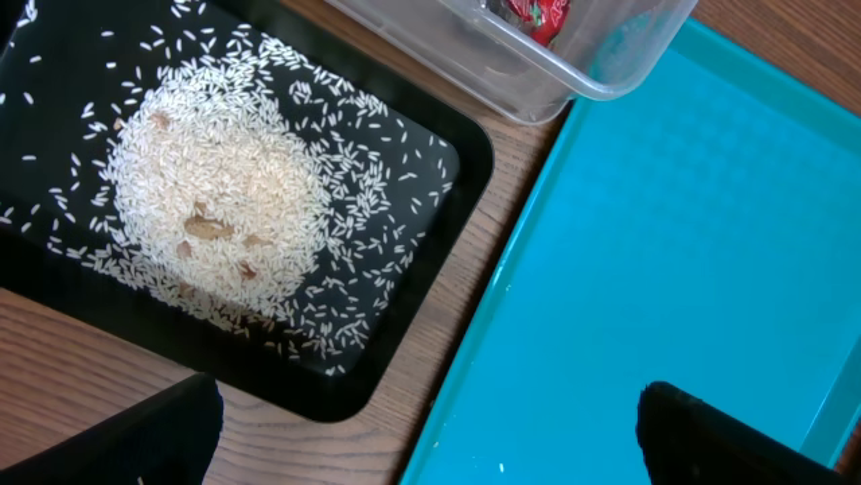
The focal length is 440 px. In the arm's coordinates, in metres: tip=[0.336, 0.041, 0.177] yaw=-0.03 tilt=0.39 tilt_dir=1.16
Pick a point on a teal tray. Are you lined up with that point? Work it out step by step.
Teal tray: pixel (677, 276)
Spot straight below the gripper: (386, 269)
Offset right in the picture ≈ 0.199 m
Offset up in the picture ≈ -0.007 m
Picture right, in the arm's axes = (cos(yaw), sin(yaw)) = (cos(-0.03), sin(-0.03)) = (1.000, -0.030)
Picture up, in the arm's axes = (-sin(yaw), cos(yaw)) = (0.030, 1.000)
Move = offset right × picture right + offset up × picture up = 0.199 × (1.000, -0.030) + (-0.007) × (0.030, 1.000) = (0.199, -0.013) m
Target = tip + move = (0.336, 0.041) + (0.199, -0.013) = (0.535, 0.028) m
Distance to move = √(0.199² + (-0.013)²) = 0.199 m
Lined up (within 0.02 m)? 0.199 ≥ 0.02, so no
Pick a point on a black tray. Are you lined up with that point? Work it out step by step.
Black tray: pixel (41, 275)
Spot straight below the gripper: (386, 269)
Offset right in the picture ≈ -0.188 m
Offset up in the picture ≈ 0.000 m
Picture right, in the arm's axes = (cos(yaw), sin(yaw)) = (cos(-0.03), sin(-0.03)) = (1.000, -0.030)
Picture up, in the arm's axes = (-sin(yaw), cos(yaw)) = (0.030, 1.000)
Move = offset right × picture right + offset up × picture up = -0.188 × (1.000, -0.030) + 0.000 × (0.030, 1.000) = (-0.188, 0.006) m
Target = tip + move = (0.336, 0.041) + (-0.188, 0.006) = (0.148, 0.047) m
Distance to move = √((-0.188)² + 0.006²) = 0.188 m
Lined up (within 0.02 m)? 0.188 ≥ 0.02, so no
